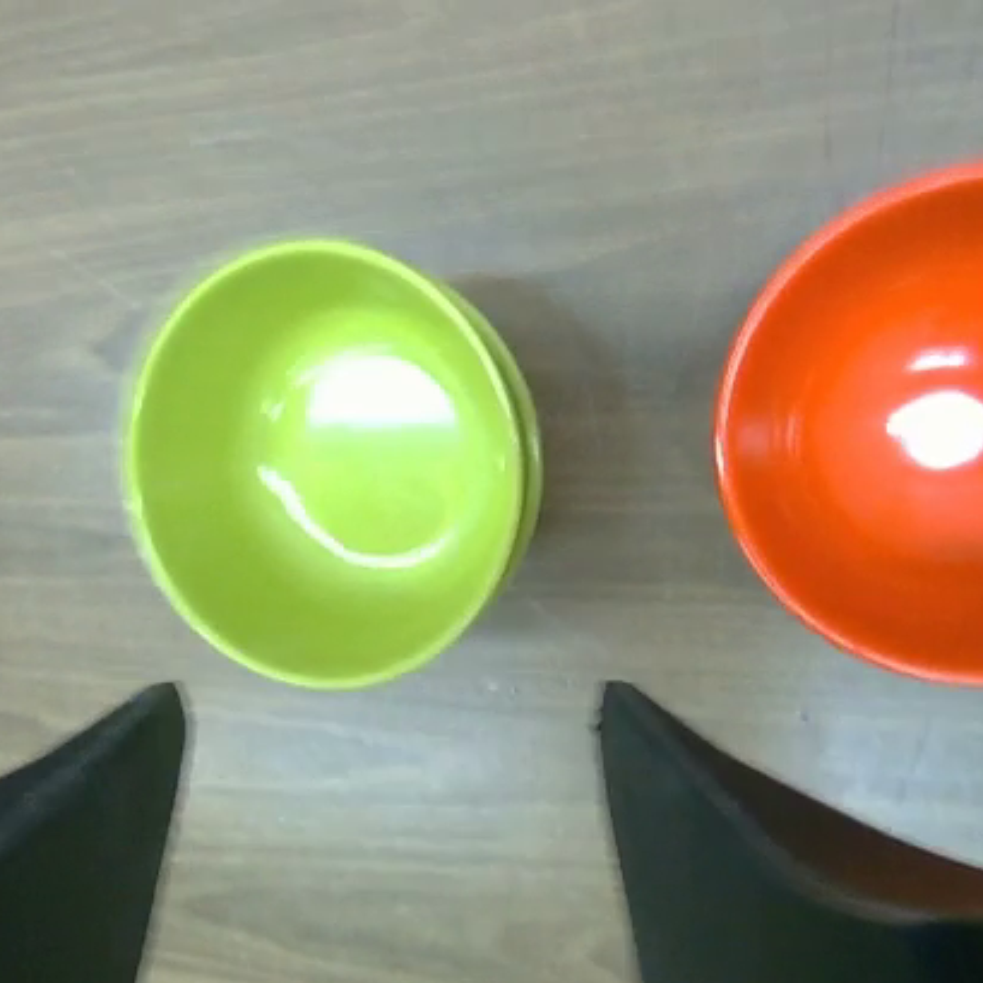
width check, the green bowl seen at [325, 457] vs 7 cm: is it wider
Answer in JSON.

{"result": true}

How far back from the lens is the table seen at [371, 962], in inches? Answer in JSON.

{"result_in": 13.7}

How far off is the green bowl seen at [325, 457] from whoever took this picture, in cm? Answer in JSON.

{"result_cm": 28.5}

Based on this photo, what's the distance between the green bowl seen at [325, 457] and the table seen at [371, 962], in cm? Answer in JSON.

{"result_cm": 18.9}

